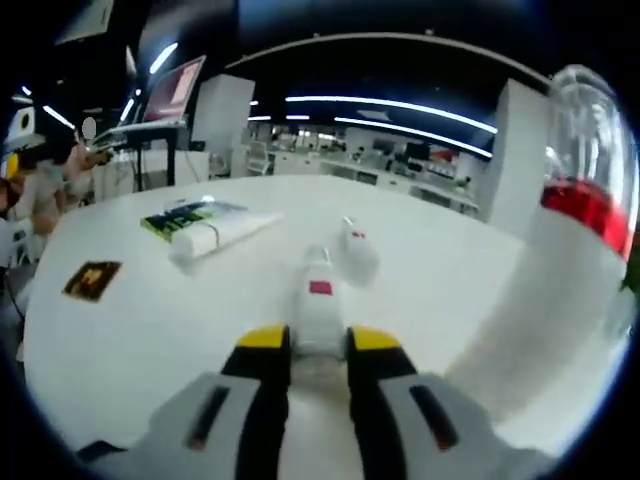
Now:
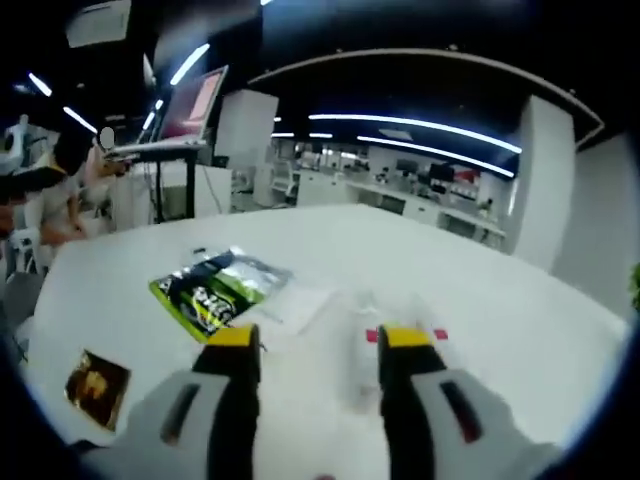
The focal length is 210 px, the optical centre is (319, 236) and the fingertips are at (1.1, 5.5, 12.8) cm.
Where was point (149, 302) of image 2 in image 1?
[140, 232]
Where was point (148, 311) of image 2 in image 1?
[139, 237]
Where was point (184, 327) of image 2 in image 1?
[167, 240]
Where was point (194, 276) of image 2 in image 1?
[175, 213]
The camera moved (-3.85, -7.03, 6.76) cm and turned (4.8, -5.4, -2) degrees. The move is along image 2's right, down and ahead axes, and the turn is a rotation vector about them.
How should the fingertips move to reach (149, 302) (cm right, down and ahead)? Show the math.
In image 1: (140, 232)
Lens distortion: too large to triangulate
Depth by eye: about 16.4 cm
Right of the camera: about -18.5 cm
Down from the camera: about 7.2 cm
Offset = (right, down, depth) - fingertips = (-18.5, 7.2, 16.4) - (1.1, 5.5, 12.8) = (-19.6, 1.7, 3.6) cm
Is that point where the fingertips would close? no
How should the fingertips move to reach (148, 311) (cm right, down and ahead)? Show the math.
In image 1: (139, 237)
Lens distortion: too large to triangulate
Depth by eye: about 15.3 cm
Right of the camera: about -17.7 cm
Down from the camera: about 7.7 cm
Offset = (right, down, depth) - fingertips = (-17.7, 7.7, 15.3) - (1.1, 5.5, 12.8) = (-18.8, 2.2, 2.5) cm
Is that point where the fingertips would close? no
